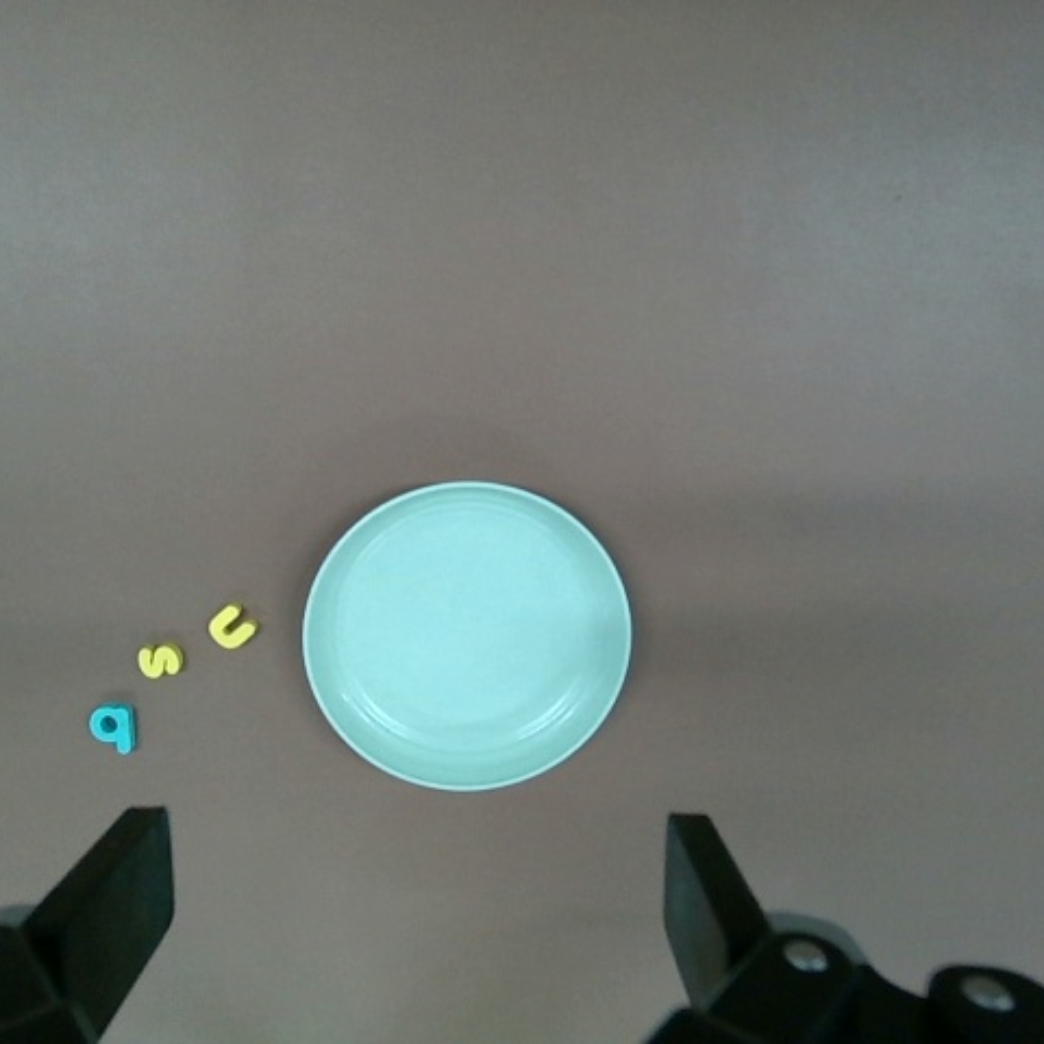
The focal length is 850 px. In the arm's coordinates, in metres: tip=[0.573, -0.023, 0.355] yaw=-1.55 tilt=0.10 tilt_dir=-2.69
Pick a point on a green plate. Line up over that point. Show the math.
Green plate: at (466, 636)
Where the gripper would land: (434, 507)
Gap right in the picture ≈ 0.018 m
Gap up in the picture ≈ -0.083 m
Picture right, in the arm's axes = (cos(yaw), sin(yaw)) = (cos(-1.55), sin(-1.55)) = (0.021, -1.000)
Picture up, in the arm's axes = (-sin(yaw), cos(yaw)) = (1.000, 0.021)
Move = gap right · picture right + gap up · picture up = 0.018 · (0.021, -1.000) + (-0.083) · (1.000, 0.021) = (-0.083, -0.020) m
New position = tip + move = (0.573, -0.023) + (-0.083, -0.020) = (0.490, -0.043) m
Length of the move = √((-0.083)² + (-0.020)²) = 0.085 m
Lined up before the move (within 0.02 m)? 0.085 ≥ 0.02, so no
